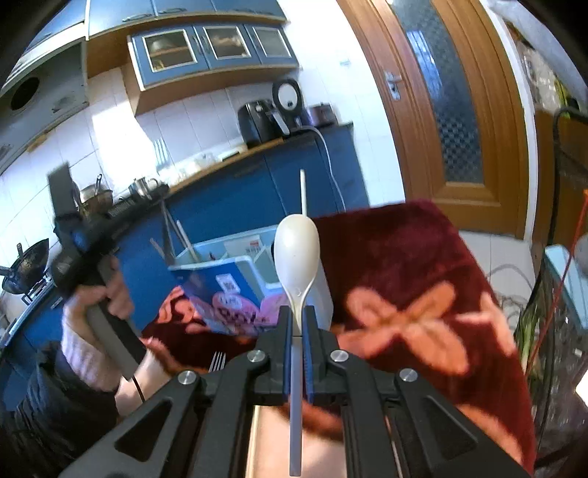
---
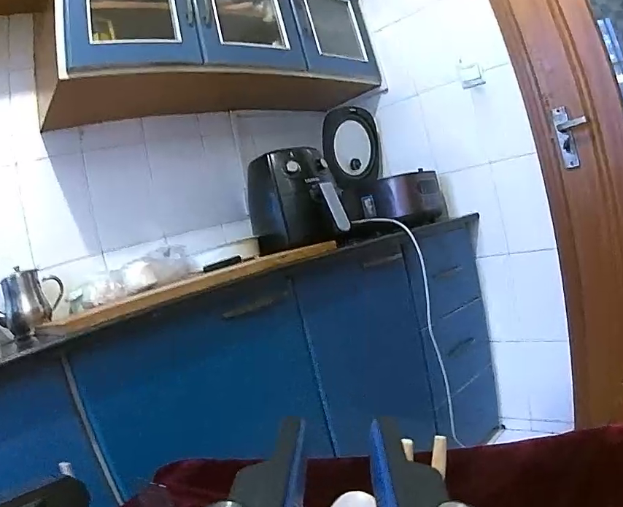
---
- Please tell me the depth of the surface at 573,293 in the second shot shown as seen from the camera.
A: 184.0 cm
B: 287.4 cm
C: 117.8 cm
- C: 117.8 cm
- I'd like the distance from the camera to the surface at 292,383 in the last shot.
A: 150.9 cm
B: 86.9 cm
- B: 86.9 cm
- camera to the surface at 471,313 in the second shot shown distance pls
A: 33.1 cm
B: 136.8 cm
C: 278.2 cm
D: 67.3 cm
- B: 136.8 cm
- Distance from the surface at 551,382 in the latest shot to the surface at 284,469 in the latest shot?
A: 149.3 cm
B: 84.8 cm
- A: 149.3 cm
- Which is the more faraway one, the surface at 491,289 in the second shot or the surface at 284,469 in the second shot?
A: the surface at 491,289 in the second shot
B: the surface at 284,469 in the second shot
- A: the surface at 491,289 in the second shot
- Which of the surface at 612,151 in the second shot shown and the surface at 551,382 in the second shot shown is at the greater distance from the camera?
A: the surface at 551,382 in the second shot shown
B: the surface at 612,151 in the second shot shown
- A: the surface at 551,382 in the second shot shown
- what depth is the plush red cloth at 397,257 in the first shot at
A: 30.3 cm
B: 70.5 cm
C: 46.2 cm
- A: 30.3 cm
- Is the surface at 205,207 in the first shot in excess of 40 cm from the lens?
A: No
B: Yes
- B: Yes
